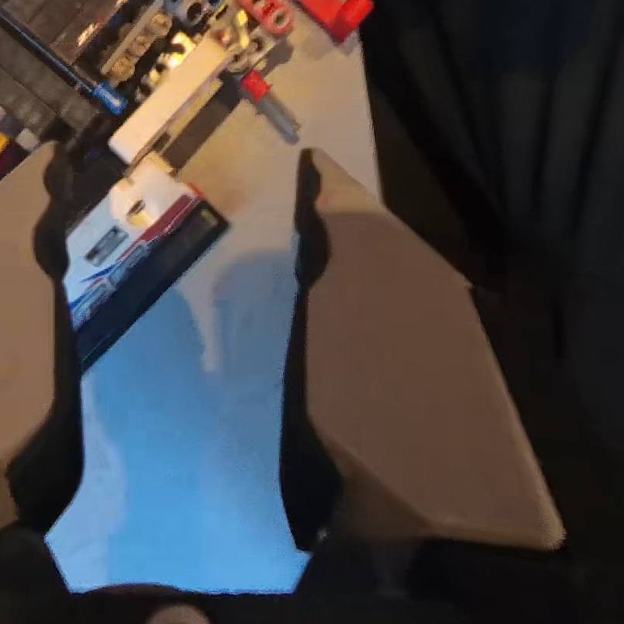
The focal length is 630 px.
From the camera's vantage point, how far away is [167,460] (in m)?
0.22

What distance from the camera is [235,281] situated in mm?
211

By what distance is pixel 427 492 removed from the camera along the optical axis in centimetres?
7.3

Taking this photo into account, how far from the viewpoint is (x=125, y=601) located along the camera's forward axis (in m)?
0.06
